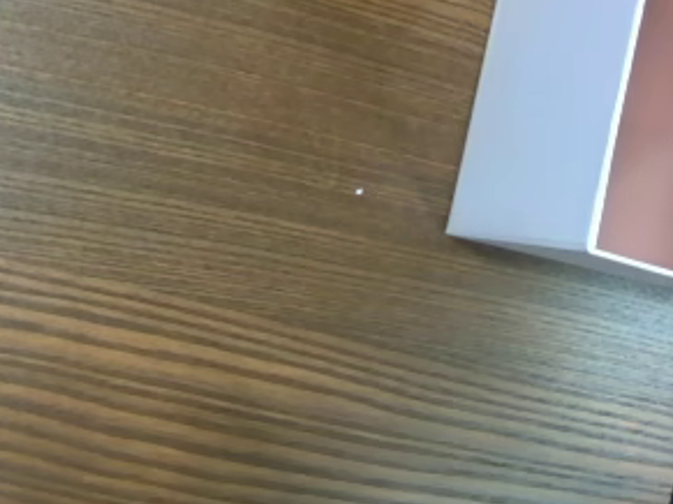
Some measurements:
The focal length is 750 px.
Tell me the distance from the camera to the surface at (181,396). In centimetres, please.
27.3 centimetres
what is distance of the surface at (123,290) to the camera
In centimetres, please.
26.4 centimetres
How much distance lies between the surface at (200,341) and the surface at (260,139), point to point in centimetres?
7.7 centimetres
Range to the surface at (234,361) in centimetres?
27.8 centimetres
